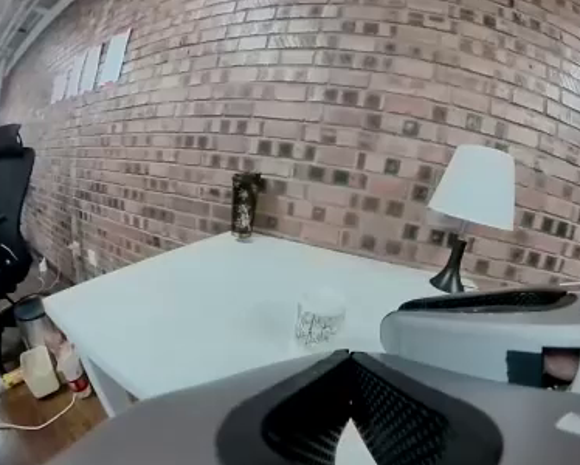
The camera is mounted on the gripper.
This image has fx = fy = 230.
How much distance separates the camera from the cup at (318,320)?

9.6 inches

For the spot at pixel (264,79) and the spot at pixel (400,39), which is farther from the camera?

The spot at pixel (264,79)

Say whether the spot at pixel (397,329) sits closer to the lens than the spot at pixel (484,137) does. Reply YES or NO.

YES

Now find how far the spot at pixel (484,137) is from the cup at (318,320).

27.6 inches

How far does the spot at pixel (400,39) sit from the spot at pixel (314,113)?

14.4 inches

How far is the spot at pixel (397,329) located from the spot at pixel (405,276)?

22.1 inches

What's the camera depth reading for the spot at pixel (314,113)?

27.2 inches

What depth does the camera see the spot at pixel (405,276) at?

22.9 inches

